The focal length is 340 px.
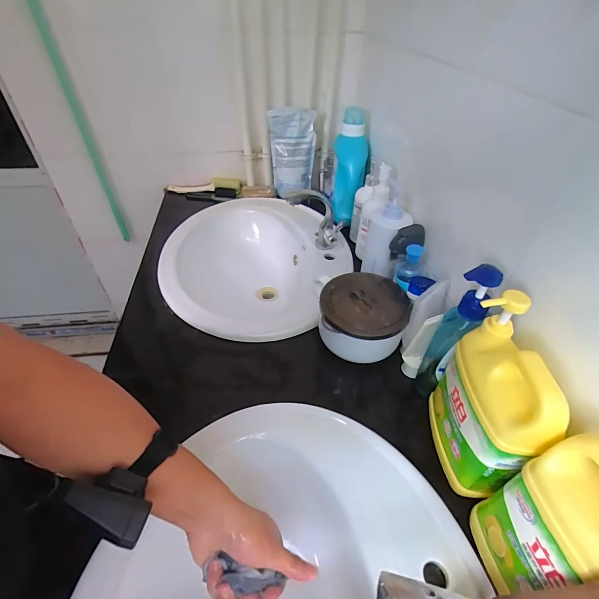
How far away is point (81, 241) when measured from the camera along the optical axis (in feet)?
4.450

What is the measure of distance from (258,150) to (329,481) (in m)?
0.935

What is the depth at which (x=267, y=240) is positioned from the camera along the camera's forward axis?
0.937m

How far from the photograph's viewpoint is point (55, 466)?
0.307 meters

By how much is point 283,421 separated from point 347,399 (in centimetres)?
12.4

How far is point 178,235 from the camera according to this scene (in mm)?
958

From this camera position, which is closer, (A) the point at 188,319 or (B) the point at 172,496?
(B) the point at 172,496

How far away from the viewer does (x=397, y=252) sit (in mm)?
643

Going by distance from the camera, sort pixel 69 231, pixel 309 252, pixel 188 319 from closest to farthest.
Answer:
pixel 188 319, pixel 309 252, pixel 69 231

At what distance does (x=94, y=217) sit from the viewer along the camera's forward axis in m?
1.283

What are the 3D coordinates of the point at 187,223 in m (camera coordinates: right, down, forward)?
(-0.310, -0.212, 0.953)

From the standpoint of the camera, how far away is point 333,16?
0.771 metres

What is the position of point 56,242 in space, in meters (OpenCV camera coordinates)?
(-0.963, -0.228, 1.364)

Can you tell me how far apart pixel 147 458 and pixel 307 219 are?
75.6 cm

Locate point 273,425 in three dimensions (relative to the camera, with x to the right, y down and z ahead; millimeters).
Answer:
(-39, 190, 518)

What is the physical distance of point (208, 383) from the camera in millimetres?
592

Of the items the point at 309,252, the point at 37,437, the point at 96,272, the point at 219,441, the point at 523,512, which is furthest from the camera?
the point at 96,272

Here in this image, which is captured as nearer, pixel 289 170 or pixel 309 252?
pixel 309 252

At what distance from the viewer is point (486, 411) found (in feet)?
1.228

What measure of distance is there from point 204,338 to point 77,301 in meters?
1.229

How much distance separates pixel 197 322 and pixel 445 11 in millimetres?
780

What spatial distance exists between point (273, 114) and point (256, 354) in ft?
2.207
